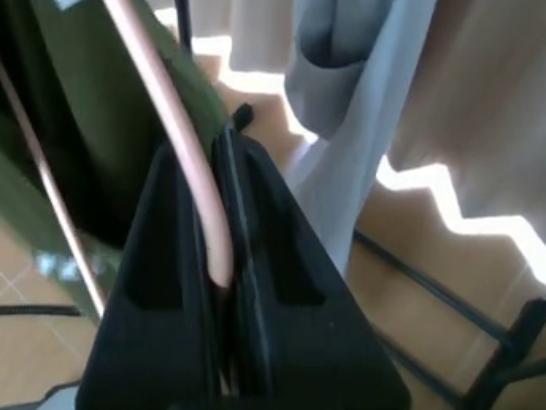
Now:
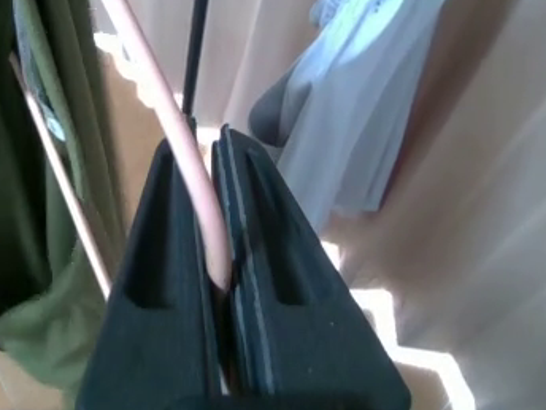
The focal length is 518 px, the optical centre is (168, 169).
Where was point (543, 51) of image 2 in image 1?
out of view
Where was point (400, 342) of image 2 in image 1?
[465, 214]
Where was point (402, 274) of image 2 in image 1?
[457, 144]
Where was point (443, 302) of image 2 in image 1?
[507, 168]
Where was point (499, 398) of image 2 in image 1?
out of view
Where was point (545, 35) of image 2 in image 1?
out of view
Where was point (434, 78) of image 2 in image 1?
out of view
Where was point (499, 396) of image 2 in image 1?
out of view
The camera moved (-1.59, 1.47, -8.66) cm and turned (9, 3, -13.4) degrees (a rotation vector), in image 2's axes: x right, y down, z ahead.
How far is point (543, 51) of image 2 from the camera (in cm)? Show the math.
Same point in image 1: out of view, so can't triangulate
Depth ≈ 62.0 cm
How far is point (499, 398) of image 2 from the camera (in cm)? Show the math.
Same point in image 1: out of view, so can't triangulate
Depth ≈ 108.8 cm
